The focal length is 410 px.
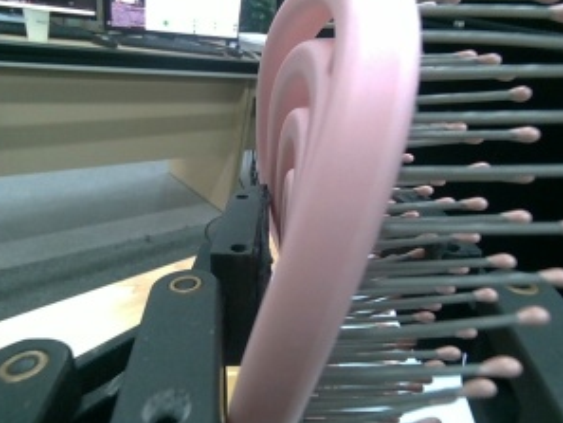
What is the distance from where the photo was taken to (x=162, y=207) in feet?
6.447

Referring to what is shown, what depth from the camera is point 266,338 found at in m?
0.050

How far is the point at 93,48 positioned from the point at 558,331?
1191 millimetres

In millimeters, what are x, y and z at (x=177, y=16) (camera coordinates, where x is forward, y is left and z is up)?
(1788, 452, 848)

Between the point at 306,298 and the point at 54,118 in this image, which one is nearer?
the point at 306,298

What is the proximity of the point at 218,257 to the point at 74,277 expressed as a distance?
1551mm

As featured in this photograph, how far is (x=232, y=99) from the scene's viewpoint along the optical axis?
180.0 centimetres

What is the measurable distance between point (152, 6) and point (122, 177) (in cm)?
86.2

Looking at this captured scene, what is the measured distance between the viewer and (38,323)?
411 millimetres

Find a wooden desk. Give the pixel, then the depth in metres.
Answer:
[72, 101], 1.366 metres

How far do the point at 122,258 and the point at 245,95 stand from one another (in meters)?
0.866

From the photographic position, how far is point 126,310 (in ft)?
1.469

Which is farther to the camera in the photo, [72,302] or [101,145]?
[101,145]

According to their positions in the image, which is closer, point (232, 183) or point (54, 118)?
point (54, 118)

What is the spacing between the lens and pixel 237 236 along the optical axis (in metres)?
0.088

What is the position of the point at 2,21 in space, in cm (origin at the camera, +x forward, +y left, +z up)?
(137.2, 93.0, 63.3)

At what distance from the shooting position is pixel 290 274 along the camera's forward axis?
4.8 centimetres

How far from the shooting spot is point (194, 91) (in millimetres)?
1658
